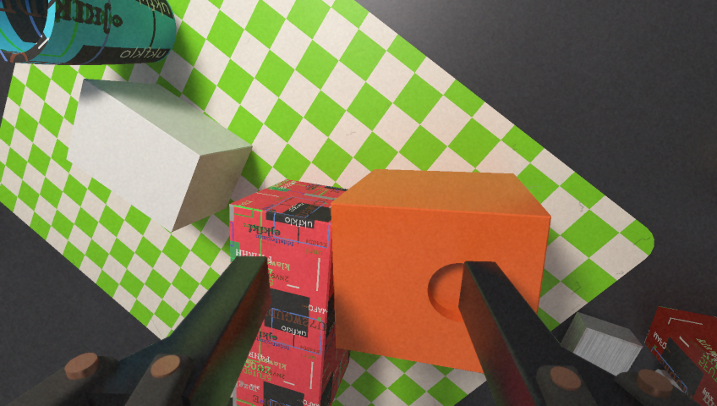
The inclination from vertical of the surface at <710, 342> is 0°.
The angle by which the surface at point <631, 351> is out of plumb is 90°.
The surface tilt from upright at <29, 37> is 5°.
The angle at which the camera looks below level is 68°.
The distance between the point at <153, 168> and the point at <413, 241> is 14.2 cm.
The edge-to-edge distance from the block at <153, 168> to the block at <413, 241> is 7.9 cm.
